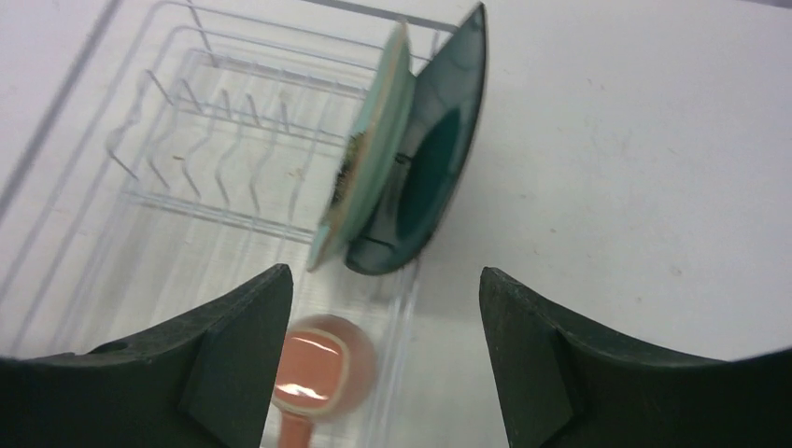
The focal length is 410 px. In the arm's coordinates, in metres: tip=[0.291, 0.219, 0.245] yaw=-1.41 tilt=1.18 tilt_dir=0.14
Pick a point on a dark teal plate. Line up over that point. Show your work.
Dark teal plate: at (391, 240)
Going straight down, the gripper lands at: (376, 320)
Error right in the image: about 0.008 m
Error up in the image: about 0.041 m
Image right, in the arm's axes = (cos(yaw), sin(yaw)) = (cos(-1.41), sin(-1.41)) = (0.160, -0.987)
Image up, in the arm's axes = (-sin(yaw), cos(yaw)) = (0.987, 0.160)
Move = error right * image right + error up * image up = 0.008 * (0.160, -0.987) + 0.041 * (0.987, 0.160) = (0.042, -0.001) m
Goal = tip + move = (0.291, 0.219) + (0.042, -0.001) = (0.333, 0.218) m
Length of the move = sqrt(0.042^2 + (-0.001)^2) = 0.042 m
Lined up to begin with (within 0.02 m)? 0.042 >= 0.02, so no
